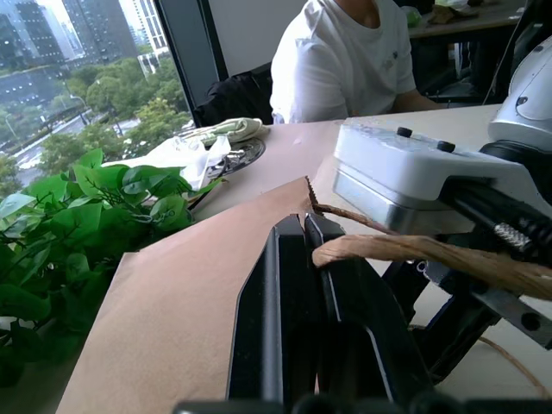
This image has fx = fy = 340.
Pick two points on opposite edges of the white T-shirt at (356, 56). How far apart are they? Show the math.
Actual size: about 36.6 cm
Opposite edges: (273, 63), (411, 53)
Apparent size = sqrt((411 - 273)^2 + (63 - 53)^2) = 138 px
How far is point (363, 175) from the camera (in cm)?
12.2
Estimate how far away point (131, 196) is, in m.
0.417
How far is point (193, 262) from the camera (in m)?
0.181
